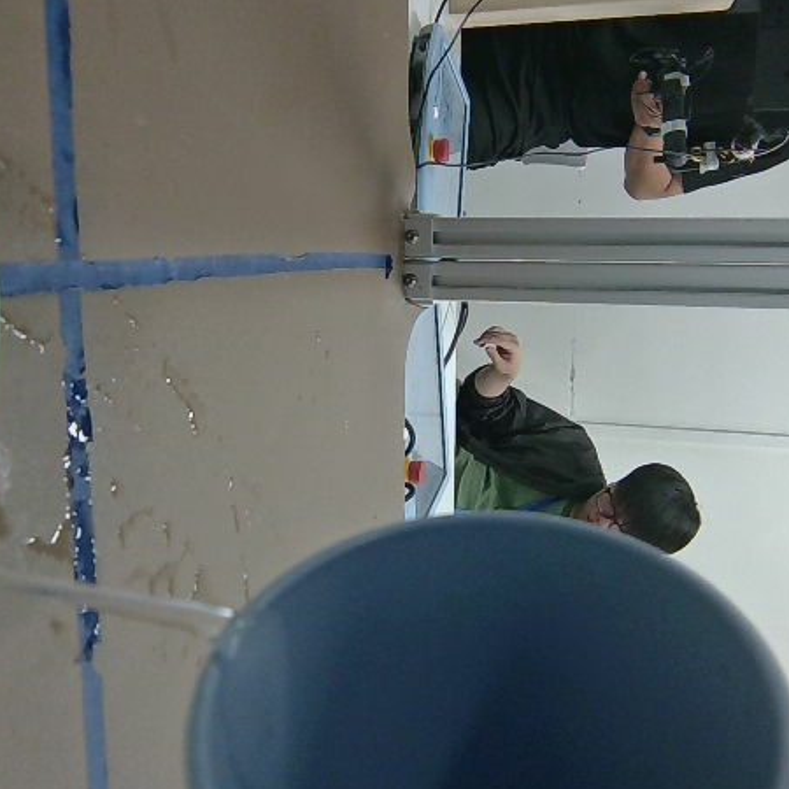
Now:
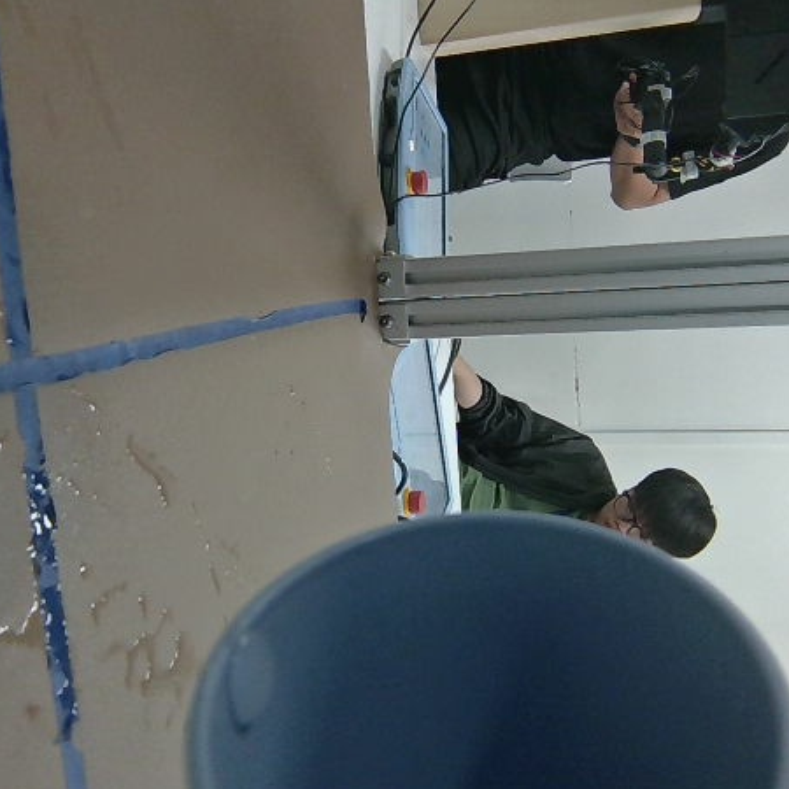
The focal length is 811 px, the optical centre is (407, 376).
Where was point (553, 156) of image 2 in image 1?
[569, 141]
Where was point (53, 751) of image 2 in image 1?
[74, 669]
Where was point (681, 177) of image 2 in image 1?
[700, 168]
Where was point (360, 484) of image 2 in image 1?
[373, 442]
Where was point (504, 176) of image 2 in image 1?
[519, 156]
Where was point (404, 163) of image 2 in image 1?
[427, 130]
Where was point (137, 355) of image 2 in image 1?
[178, 275]
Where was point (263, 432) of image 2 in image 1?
[289, 374]
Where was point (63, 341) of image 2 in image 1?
[109, 248]
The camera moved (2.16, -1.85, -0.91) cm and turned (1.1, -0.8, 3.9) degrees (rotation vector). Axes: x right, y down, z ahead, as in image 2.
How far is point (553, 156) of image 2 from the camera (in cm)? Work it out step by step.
Match in image 1: (569, 141)
Lens distortion: small
Without the rotation = (569, 141) rotated by (-1.1, 0.8, -3.9) degrees = (564, 146)
Shift in x = 564 − 553 = 11 px
Pixels from centre = 564 − 407 = 157 px
Depth = (focal length × move right − pixels from centre × move ahead) / shift = (811 × 2.16 − 157 × (-0.91)) / 11 = (1751.76 − (-142.87)) / 11 = 1894.63 / 11 = 172.2 cm
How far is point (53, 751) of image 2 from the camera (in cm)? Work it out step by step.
Match in image 1: (74, 669)
Lens distortion: small
Without the rotation = (74, 669) rotated by (-1.1, 0.8, -3.9) degrees = (106, 707)
Shift in x = 106 − 53 = 53 px
Pixels from centre = 106 − 407 = -301 px
Depth = (focal length × move right − pixels from centre × move ahead) / shift = (811 × 2.16 − (-301) × (-0.91)) / 53 = (1751.76 − 273.91) / 53 = 1477.85 / 53 = 27.9 cm
